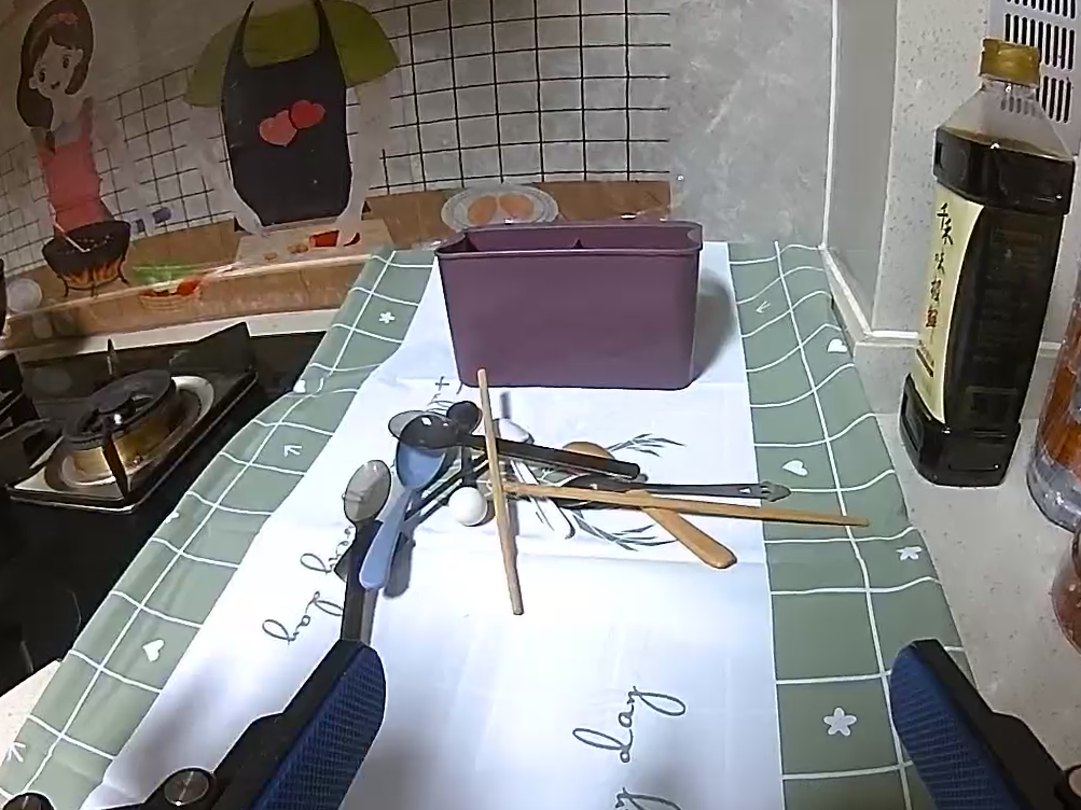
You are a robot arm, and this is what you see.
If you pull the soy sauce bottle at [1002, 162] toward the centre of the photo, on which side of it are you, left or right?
left
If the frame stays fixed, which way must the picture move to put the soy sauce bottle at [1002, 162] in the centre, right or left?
left
